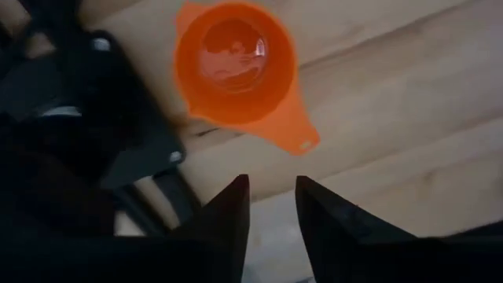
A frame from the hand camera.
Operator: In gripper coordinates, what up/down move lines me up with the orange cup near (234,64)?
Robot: 4.6 centimeters up
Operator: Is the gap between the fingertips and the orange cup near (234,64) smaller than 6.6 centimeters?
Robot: no
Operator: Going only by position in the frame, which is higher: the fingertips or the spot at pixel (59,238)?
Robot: the fingertips
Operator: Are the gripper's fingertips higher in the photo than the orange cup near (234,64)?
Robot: no
